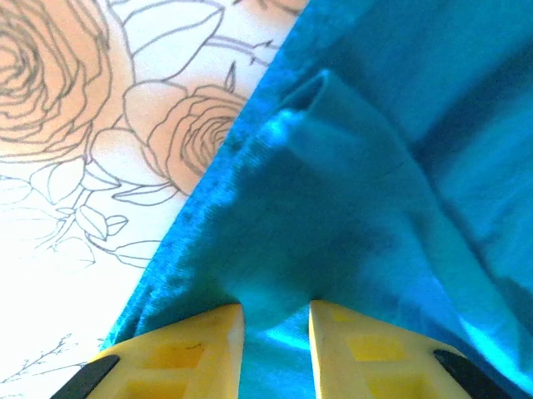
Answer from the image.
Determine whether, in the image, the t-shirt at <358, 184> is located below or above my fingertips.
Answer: Above.
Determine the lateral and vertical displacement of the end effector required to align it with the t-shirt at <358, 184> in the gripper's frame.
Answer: Right 2.1 cm, up 4.0 cm.
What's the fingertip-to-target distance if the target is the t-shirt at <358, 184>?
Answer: 4.5 cm.
